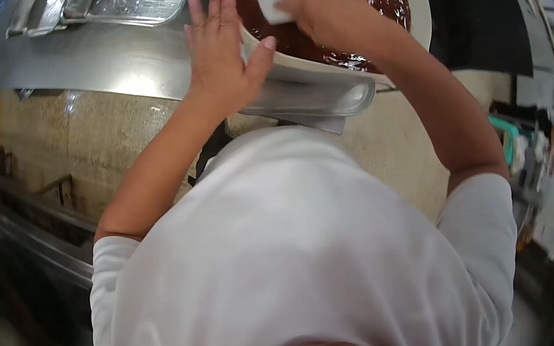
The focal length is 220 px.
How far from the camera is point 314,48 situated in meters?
0.287

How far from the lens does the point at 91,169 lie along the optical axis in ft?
3.811

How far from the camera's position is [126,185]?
0.770 ft

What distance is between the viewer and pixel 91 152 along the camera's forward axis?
3.689 ft

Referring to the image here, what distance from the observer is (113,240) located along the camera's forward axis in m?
0.202

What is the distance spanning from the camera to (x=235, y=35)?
0.208 meters

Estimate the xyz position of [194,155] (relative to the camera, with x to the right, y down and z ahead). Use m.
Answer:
(-0.102, -0.021, 0.260)

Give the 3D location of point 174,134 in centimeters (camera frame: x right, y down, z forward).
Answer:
(-12.2, -4.6, 24.4)

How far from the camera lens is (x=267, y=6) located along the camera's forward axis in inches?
9.13

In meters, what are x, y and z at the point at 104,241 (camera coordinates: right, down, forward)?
(-0.213, 0.090, 0.205)

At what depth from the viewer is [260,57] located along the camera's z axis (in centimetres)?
21.9

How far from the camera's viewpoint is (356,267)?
0.472ft
